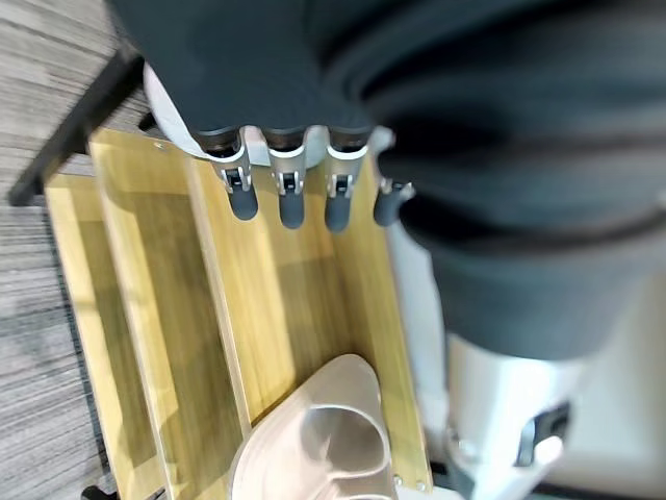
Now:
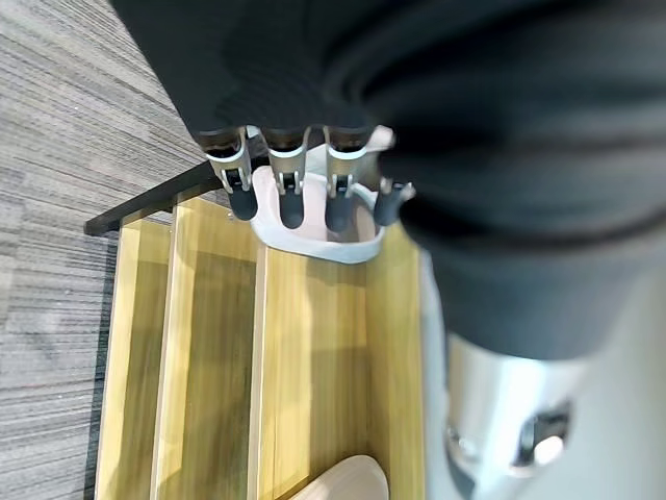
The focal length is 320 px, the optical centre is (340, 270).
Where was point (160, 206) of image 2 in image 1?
[73, 147]
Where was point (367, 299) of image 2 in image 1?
hidden
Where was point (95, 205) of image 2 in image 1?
[12, 172]
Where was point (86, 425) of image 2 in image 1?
[82, 397]
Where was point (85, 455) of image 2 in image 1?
[90, 424]
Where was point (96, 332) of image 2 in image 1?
[60, 307]
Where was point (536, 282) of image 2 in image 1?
on the gripper
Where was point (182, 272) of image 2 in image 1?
[121, 218]
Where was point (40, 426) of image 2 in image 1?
[33, 408]
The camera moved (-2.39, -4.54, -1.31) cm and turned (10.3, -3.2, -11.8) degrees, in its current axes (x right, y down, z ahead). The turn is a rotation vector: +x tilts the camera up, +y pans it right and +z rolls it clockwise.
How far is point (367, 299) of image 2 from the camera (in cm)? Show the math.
Same point in image 1: hidden, so can't triangulate
Depth by eye ≈ 46.8 cm
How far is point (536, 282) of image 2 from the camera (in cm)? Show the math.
Same point in image 1: it moves with the camera, so can't triangulate
Depth by eye ≈ 5.8 cm
